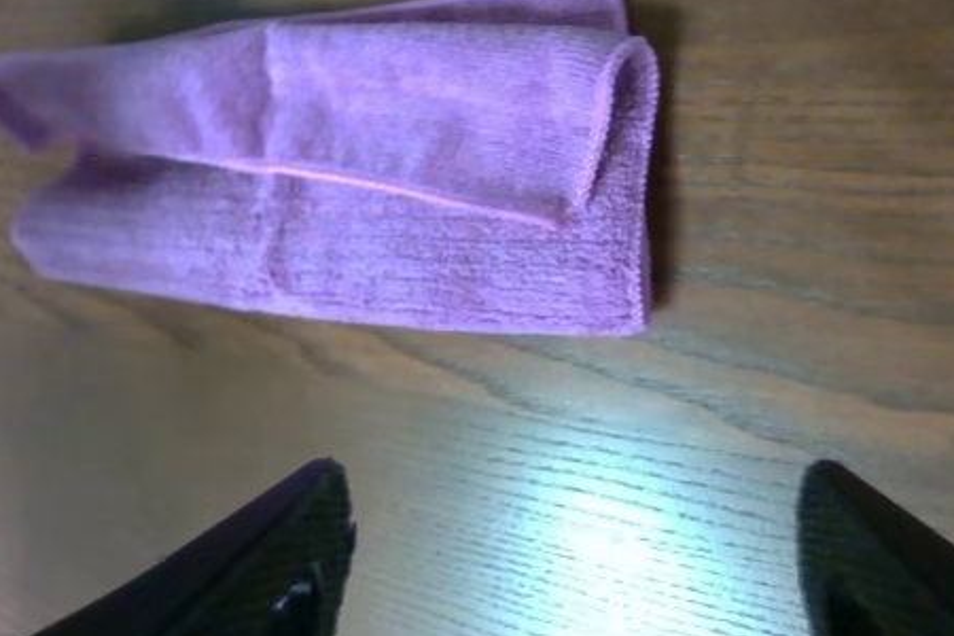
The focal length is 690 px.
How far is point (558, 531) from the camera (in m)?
0.246
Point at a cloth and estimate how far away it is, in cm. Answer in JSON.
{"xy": [367, 166], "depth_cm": 25.9}
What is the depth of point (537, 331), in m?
0.232
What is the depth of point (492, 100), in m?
0.232
